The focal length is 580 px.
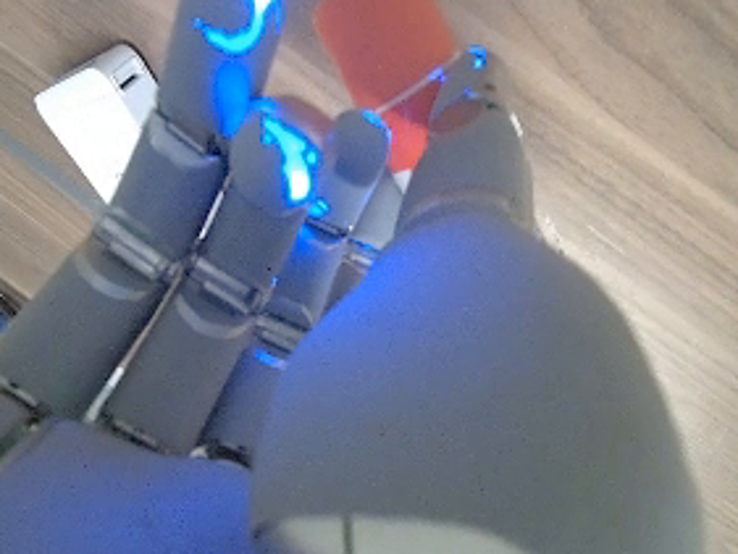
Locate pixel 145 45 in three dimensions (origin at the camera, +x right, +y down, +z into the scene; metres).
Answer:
(-0.113, -0.106, 0.294)

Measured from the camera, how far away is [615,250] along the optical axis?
0.810 ft

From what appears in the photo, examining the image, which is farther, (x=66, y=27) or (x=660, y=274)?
(x=66, y=27)

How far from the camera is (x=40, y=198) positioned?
1.475 ft

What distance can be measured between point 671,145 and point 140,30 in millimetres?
240

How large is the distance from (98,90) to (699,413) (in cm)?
32.4

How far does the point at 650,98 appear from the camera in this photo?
204 millimetres

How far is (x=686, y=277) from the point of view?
0.240m

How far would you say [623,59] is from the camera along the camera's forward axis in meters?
0.201

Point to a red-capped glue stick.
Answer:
(382, 22)

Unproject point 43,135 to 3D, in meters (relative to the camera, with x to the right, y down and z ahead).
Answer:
(-0.222, -0.088, 0.388)

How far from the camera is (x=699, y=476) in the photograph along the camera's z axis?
30.8 cm

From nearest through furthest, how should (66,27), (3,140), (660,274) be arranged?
(660,274) → (66,27) → (3,140)

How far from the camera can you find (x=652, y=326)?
26.3cm

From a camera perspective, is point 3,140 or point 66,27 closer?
point 66,27

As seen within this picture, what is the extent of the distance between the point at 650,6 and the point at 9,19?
1.074 ft

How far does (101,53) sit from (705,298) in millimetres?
299

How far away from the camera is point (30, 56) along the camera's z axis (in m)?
0.342
